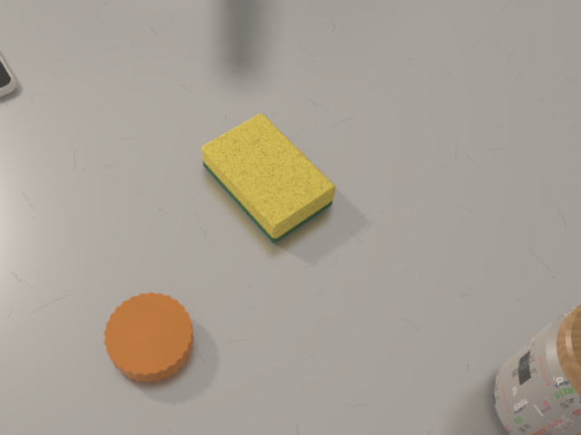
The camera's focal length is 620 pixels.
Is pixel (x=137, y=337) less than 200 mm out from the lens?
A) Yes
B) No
B)
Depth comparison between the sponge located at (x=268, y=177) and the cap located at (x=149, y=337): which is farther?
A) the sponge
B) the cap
A)
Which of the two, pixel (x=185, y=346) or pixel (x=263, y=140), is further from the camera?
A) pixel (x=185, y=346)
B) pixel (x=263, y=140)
B)
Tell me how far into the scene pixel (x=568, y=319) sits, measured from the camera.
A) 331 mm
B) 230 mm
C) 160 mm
A)
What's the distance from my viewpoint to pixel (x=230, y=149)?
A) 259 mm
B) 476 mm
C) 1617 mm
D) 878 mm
B)
